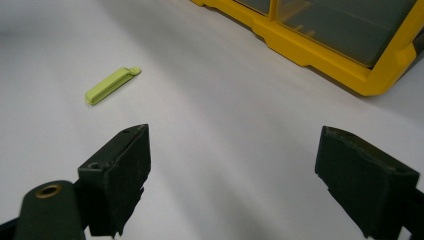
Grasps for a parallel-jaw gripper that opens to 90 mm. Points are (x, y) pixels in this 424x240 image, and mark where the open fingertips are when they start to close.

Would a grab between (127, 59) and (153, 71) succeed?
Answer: No

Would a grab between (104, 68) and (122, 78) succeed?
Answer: No

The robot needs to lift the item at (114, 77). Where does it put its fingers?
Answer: [[101, 77], [123, 96]]

